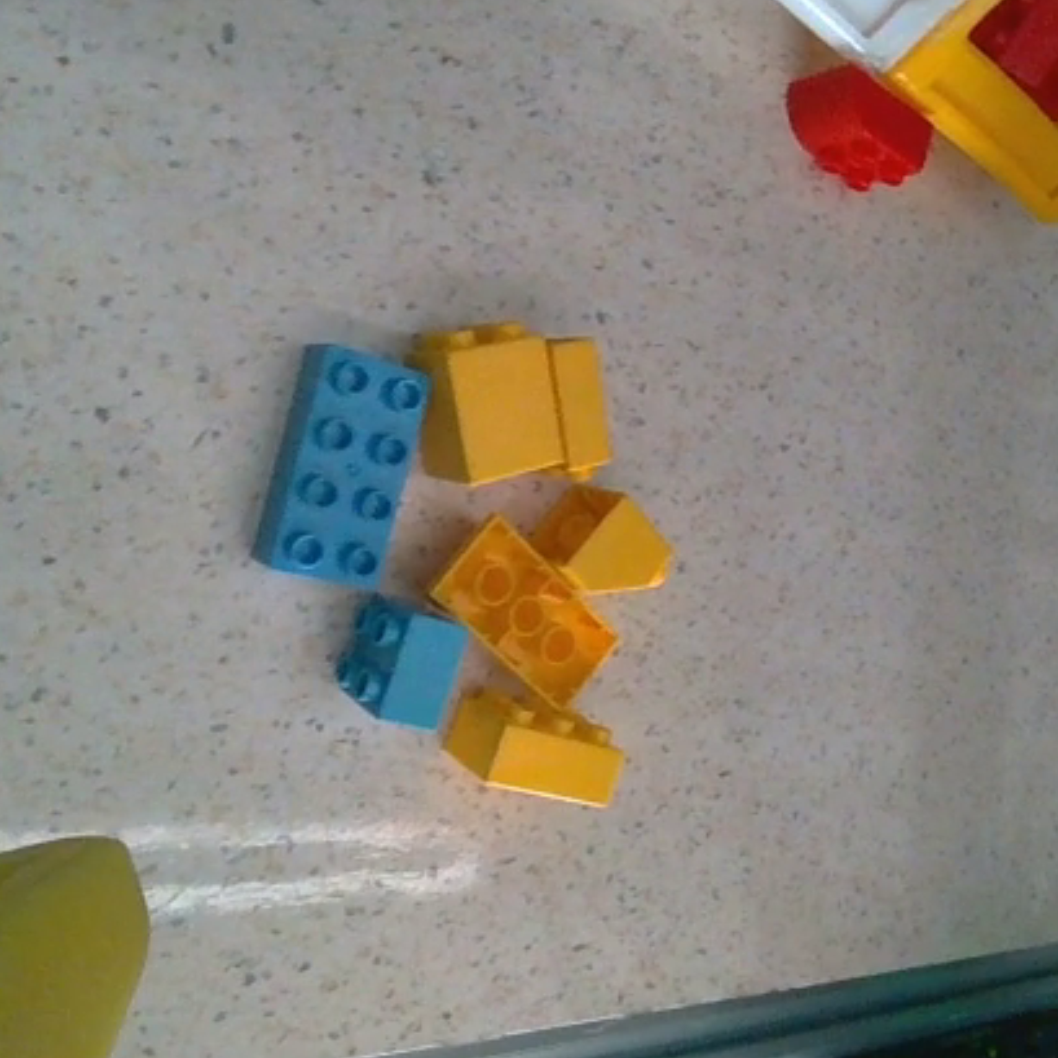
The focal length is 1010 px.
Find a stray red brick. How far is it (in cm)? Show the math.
Pixel: (857, 125)
Opposite edges: (795, 77), (911, 177)
Span in pixels = sqrt((911 - 795)**2 + (177 - 77)**2) = 153 px
Real span ~ 5.6 cm
Depth = focal length * real span / span in pixels = 1010 * 5.6 / 153 = 37.0 cm
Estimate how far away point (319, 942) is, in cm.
31.2
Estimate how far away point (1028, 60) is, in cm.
38.0
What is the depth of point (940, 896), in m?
0.492
